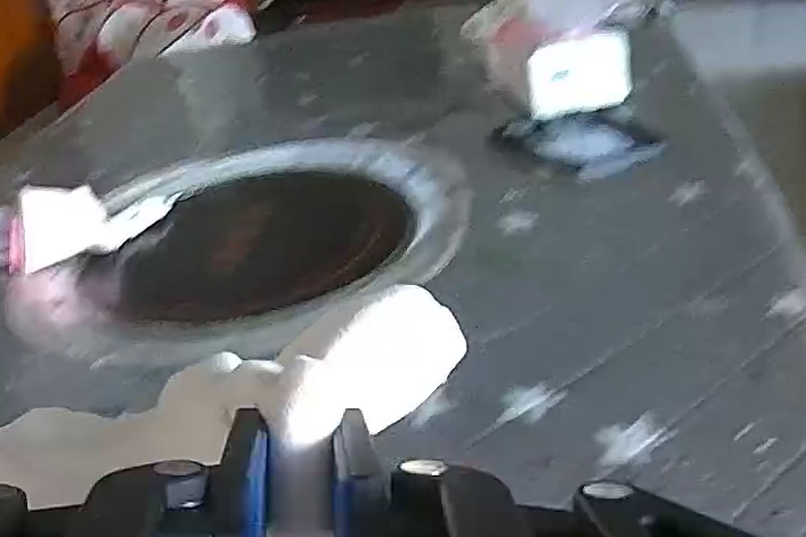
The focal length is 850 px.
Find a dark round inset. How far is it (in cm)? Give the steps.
Pixel: (253, 245)
Edge pixels: (84, 291), (408, 205)
Span in pixels = √((408 − 84)² + (291 − 205)²) = 335 px
Actual span ≈ 22.4 cm
Distance from the camera = focal length × actual span ÷ span in pixels = 850 × 22.4 ÷ 335 = 56.8 cm
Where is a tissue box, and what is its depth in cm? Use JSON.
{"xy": [564, 75], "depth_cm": 64.0}
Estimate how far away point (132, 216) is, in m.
0.620
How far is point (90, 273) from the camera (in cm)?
56.8
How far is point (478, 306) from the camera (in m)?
0.435
